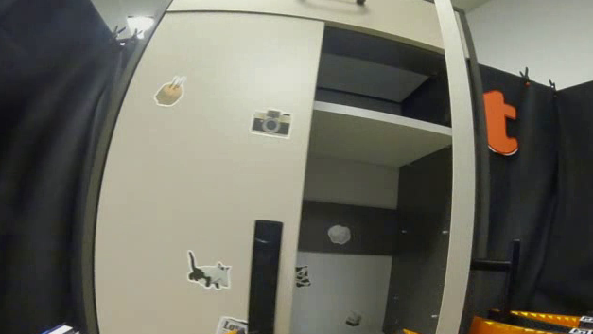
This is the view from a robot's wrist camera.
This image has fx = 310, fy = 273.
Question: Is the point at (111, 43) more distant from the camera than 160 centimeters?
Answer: No.

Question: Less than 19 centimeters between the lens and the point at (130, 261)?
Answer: No.

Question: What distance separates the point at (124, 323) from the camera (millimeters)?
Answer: 289 millimeters.

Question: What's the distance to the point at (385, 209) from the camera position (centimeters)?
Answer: Estimated at 67.7 centimeters.

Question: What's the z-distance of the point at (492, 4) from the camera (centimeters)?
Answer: About 159.5 centimeters.

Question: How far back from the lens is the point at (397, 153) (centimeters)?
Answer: About 58.2 centimeters from the camera.

